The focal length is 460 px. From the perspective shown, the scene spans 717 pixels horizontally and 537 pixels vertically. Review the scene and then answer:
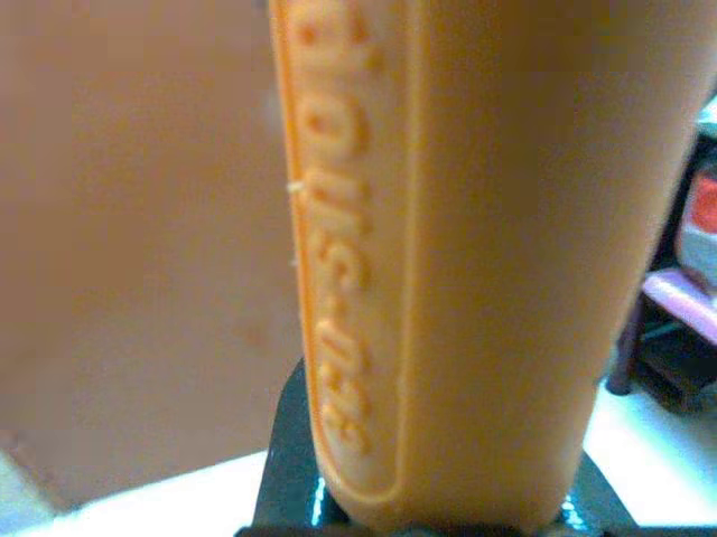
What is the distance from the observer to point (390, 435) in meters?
0.062

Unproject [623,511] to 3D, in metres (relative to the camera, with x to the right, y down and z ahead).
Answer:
(0.038, 0.036, 0.067)

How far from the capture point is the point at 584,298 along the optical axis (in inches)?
2.05

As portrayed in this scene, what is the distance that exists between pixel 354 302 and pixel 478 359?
17mm

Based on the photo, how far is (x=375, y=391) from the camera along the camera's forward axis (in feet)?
0.200

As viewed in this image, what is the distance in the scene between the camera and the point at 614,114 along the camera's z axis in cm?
4.3

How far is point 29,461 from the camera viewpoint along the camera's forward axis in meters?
0.917

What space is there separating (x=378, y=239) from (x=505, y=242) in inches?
0.56

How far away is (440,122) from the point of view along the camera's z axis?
45mm

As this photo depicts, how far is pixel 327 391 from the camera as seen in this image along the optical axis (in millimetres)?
67

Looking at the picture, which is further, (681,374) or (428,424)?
(681,374)

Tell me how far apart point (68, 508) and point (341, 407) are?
1.148 m

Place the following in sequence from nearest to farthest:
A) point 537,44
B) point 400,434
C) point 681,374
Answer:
1. point 537,44
2. point 400,434
3. point 681,374

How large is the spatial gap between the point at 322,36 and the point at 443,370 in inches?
1.58

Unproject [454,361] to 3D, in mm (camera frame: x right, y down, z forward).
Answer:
(11, 11, 55)

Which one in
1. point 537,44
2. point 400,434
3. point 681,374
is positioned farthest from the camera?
point 681,374

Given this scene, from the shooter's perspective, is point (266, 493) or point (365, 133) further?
point (266, 493)

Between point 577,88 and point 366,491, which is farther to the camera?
point 366,491

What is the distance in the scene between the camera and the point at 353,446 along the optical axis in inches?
2.62

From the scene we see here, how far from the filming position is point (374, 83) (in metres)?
0.046

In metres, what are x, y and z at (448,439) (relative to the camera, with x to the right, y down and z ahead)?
(0.011, 0.023, 0.060)
